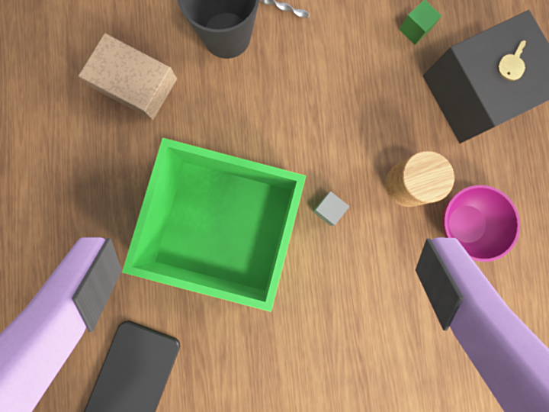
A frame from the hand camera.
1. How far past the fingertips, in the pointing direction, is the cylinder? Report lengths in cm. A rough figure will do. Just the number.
24
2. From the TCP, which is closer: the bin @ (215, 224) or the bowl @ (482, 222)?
bin
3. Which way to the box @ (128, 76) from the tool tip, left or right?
left
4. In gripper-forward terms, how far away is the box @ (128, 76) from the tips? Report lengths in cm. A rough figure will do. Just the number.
34
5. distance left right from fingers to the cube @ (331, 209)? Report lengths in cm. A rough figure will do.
7 to the right
